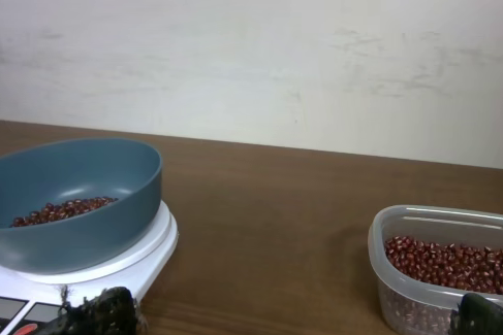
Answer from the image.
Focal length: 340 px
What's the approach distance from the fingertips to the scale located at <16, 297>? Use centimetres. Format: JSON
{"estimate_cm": 13.9}
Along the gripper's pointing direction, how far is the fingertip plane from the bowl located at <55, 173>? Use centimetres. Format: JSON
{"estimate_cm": 25.5}
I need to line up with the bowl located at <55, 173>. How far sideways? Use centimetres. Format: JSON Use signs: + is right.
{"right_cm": -26.2}
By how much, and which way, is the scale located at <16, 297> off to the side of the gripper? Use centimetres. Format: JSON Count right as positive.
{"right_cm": -23.6}
